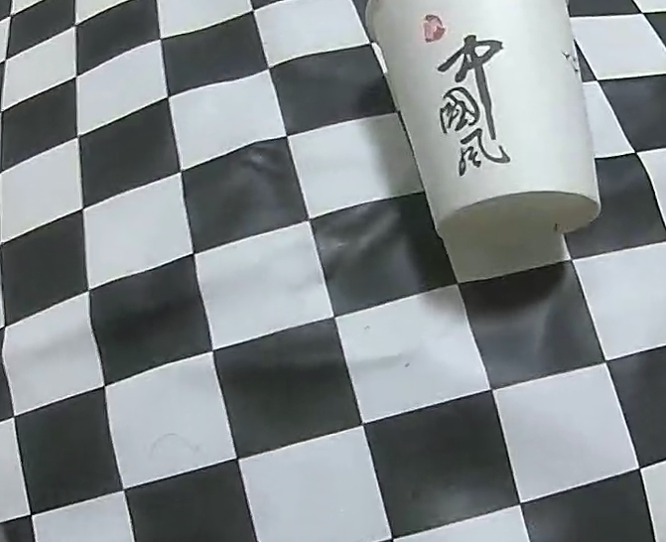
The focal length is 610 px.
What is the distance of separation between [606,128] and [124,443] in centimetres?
22.3

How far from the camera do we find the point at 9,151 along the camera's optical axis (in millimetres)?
260

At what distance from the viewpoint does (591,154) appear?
0.588ft

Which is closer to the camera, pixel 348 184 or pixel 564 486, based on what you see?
pixel 564 486

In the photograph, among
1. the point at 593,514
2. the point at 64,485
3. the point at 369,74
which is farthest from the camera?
the point at 369,74

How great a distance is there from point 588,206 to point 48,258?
203mm

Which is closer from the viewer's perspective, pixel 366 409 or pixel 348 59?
pixel 366 409

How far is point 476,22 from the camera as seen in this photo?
175 millimetres

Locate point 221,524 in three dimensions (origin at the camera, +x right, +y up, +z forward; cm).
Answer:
(-3.8, -8.4, 19.2)

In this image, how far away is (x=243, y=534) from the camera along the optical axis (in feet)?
0.622

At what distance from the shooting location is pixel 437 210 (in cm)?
18.7

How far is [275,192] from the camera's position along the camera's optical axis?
0.765 feet

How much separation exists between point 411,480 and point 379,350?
4.5 cm

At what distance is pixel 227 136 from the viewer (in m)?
0.245

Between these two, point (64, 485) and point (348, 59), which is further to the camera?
point (348, 59)

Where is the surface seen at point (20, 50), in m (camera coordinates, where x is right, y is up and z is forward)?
(-0.164, 0.129, 0.286)

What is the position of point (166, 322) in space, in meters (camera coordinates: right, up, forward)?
(-0.061, -0.017, 0.219)

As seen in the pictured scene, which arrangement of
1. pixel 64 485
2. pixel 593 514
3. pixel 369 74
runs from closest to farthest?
pixel 593 514 → pixel 64 485 → pixel 369 74

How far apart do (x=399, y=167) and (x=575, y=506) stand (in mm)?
138

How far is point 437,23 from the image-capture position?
0.594 feet

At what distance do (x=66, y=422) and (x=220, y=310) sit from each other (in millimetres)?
72

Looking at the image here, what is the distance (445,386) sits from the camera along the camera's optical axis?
0.201 m

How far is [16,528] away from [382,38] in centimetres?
22.2
